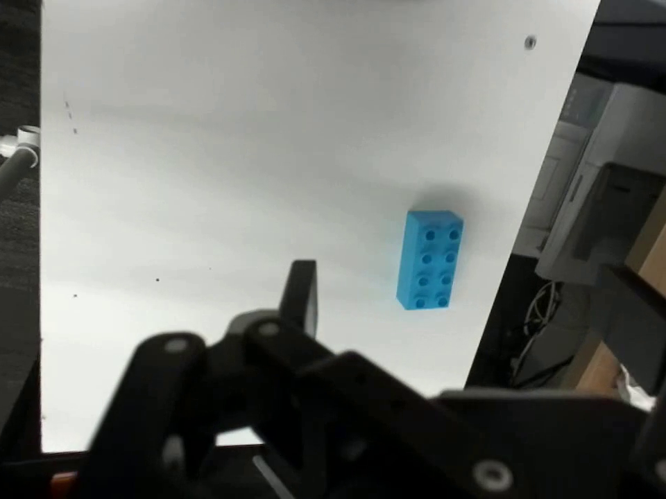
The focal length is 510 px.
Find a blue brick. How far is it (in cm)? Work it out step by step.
Position in the image: (432, 233)
Opposite edges: (422, 308), (436, 210)
Span in pixels = √((436 − 422)² + (308 − 210)²) = 99 px
Physical span ≈ 6.4 cm
Depth = focal length × physical span ÷ span in pixels = 510 × 6.4 ÷ 99 = 33.0 cm
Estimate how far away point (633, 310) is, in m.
0.137
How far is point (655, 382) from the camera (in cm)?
12.8
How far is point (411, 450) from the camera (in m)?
0.072
